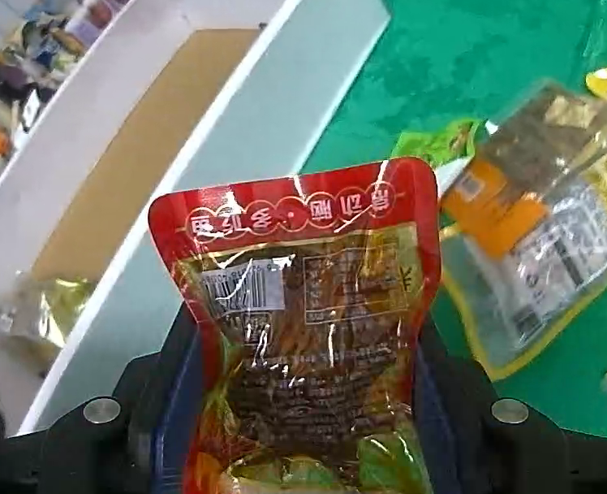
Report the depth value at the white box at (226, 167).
About 34.6 centimeters
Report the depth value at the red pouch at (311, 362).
About 11.4 centimeters
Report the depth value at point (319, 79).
About 38.9 centimeters
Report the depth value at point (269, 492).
About 10.8 centimeters
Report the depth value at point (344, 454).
About 11.1 centimeters
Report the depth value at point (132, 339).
About 32.9 centimeters
